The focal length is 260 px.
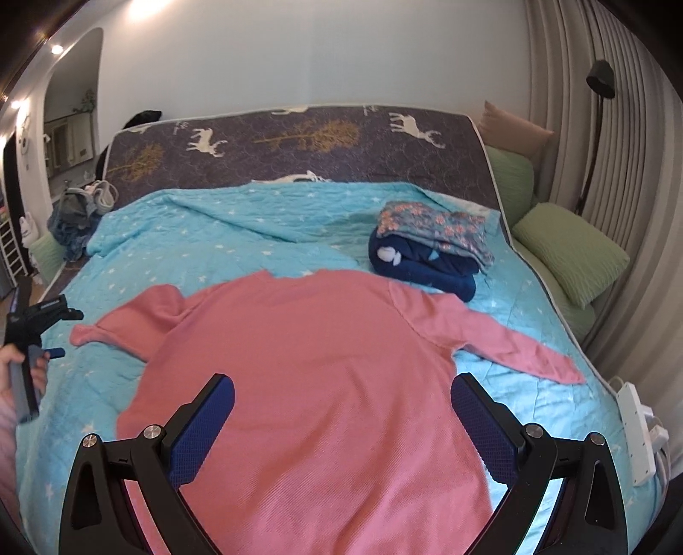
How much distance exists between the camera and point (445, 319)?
1.193 feet

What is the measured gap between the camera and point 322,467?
191 millimetres

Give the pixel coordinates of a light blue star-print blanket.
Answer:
(213, 243)

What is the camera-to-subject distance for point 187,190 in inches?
34.42

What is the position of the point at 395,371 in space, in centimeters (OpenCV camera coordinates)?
(5.8, 7.9, 28.2)

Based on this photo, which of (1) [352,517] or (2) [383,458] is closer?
(1) [352,517]

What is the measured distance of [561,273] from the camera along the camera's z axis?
675 millimetres

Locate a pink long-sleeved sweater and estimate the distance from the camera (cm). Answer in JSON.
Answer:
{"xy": [316, 366], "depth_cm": 28.5}

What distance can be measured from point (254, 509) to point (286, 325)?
228 mm

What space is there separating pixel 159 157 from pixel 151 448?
1437mm

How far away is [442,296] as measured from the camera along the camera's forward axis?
404 millimetres

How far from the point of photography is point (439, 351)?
12.10 inches

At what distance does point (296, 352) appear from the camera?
301mm

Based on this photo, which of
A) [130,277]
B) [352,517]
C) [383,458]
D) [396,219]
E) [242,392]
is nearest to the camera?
[352,517]

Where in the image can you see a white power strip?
(635, 430)

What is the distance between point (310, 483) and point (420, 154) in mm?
1125

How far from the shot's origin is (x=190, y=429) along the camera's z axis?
67 mm

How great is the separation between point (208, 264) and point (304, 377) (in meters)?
0.35

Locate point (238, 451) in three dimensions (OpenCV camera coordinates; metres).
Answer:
(-0.096, 0.137, 0.198)

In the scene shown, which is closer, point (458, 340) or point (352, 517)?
point (352, 517)
